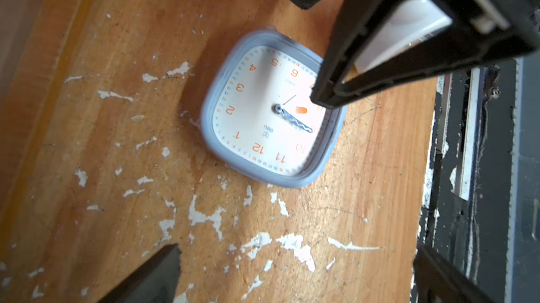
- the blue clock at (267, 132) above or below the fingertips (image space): above
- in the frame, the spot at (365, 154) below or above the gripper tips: above
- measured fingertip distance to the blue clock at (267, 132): 0.09 metres
